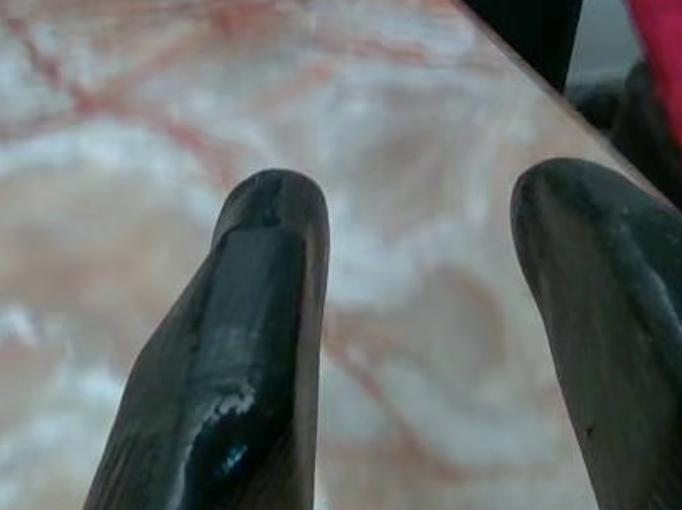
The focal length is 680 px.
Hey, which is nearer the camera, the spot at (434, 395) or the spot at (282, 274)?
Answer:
The spot at (282, 274)
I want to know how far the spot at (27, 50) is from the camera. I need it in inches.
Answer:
20.6 inches
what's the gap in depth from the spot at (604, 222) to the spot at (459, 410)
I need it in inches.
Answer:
7.0 inches
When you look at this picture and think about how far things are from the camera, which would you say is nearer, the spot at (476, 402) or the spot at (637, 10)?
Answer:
The spot at (476, 402)
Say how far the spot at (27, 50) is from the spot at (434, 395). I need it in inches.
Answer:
17.5 inches
